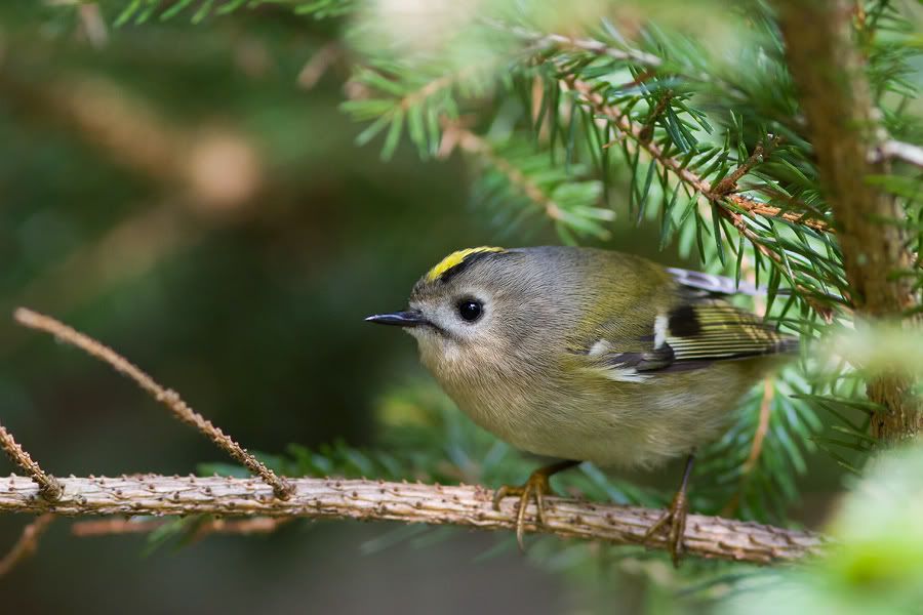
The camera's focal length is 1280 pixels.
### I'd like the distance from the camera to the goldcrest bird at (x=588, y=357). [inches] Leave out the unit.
8.6

